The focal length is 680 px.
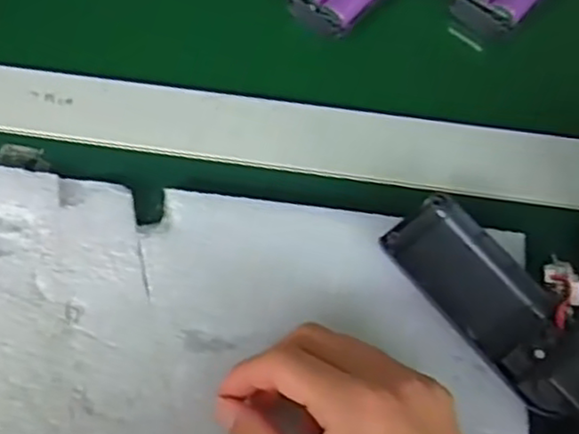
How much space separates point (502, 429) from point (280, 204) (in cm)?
14.2

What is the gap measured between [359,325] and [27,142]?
7.82 inches

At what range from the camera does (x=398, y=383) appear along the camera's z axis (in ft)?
0.906

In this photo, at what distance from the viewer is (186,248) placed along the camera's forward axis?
337 mm

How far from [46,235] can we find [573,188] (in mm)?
268

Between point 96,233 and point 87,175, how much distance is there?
3.5 centimetres

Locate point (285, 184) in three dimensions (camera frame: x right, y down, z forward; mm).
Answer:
(-4, -17, 357)

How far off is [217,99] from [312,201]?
0.259ft

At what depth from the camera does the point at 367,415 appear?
0.263 meters

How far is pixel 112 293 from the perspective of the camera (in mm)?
325

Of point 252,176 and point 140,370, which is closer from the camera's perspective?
point 140,370

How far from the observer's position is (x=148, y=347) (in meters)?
0.320

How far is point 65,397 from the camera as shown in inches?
12.05

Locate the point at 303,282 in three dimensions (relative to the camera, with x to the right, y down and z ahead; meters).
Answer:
(0.005, 0.032, 0.341)

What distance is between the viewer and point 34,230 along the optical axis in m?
0.329

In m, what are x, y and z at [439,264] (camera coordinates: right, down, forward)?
(0.067, 0.022, 0.343)

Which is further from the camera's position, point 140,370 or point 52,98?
point 52,98

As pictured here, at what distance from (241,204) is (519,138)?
14.9 cm

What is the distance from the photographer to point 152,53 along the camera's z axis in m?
0.424

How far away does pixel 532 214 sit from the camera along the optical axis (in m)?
0.375
